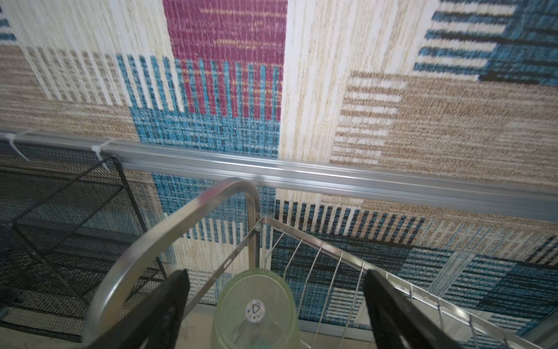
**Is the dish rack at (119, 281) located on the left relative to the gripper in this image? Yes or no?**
yes

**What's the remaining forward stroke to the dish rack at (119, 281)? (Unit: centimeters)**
1.3 cm from the fingertips.

